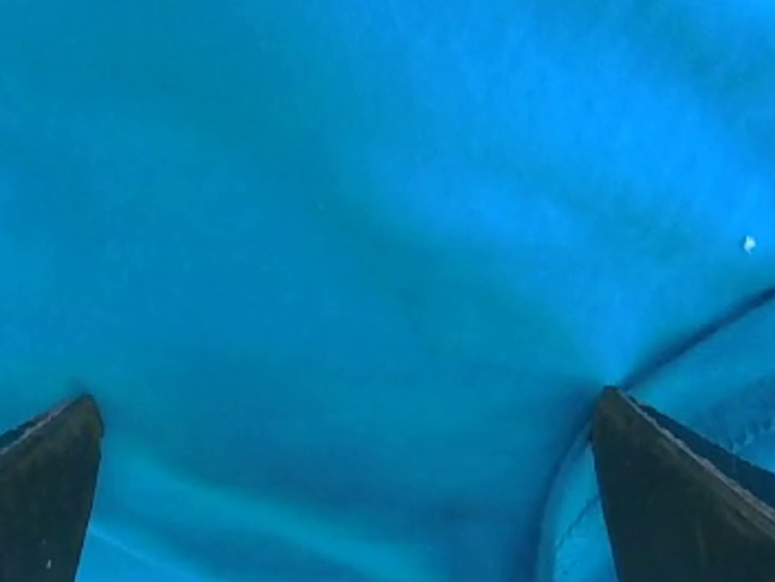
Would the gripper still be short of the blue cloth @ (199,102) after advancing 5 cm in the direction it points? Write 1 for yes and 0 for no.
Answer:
0
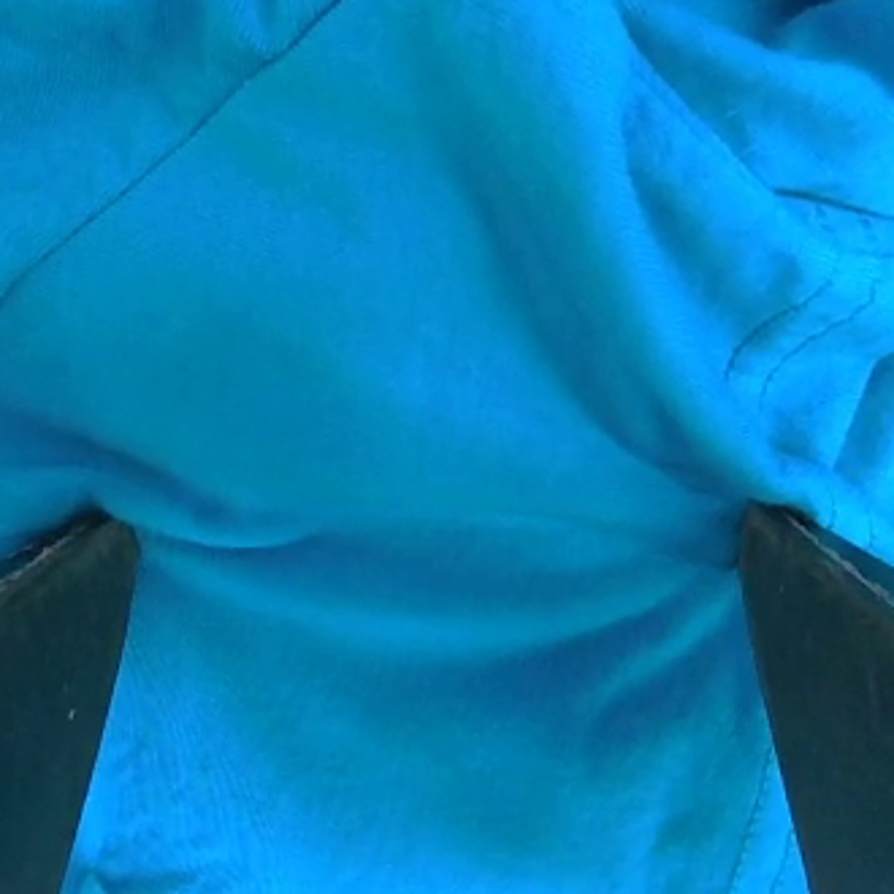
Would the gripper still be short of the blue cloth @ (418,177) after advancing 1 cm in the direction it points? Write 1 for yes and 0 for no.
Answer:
1
